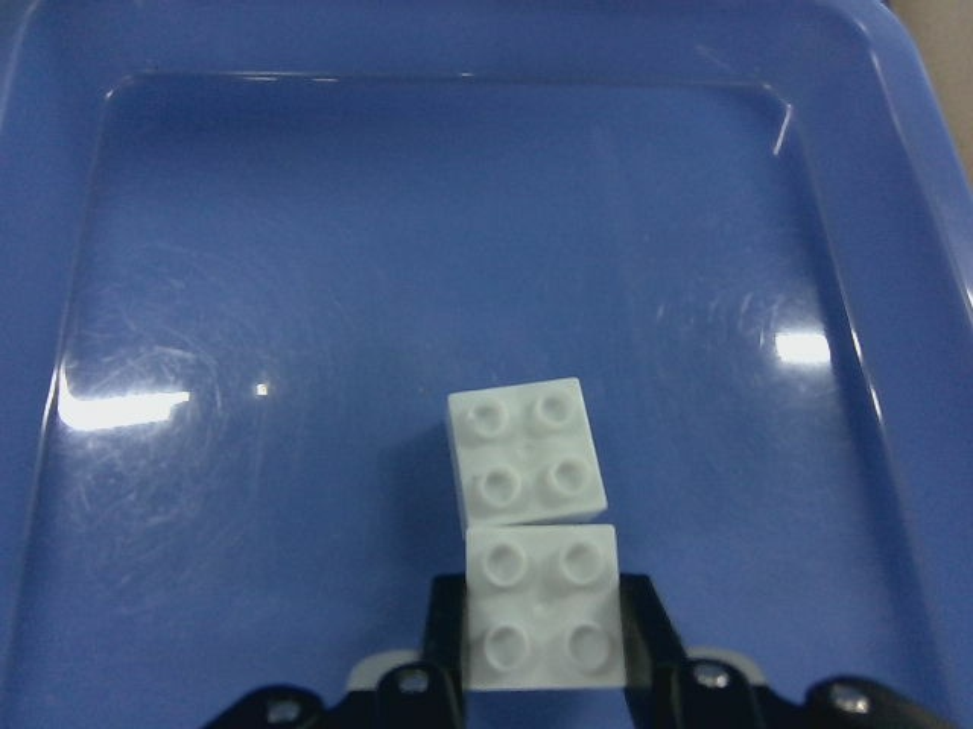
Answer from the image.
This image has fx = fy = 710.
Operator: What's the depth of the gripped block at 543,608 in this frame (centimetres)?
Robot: 14.3 cm
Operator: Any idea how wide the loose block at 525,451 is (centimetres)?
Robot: 3.2 cm
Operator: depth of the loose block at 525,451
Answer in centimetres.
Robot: 16.1 cm
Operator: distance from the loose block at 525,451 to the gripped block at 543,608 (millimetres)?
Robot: 35 mm
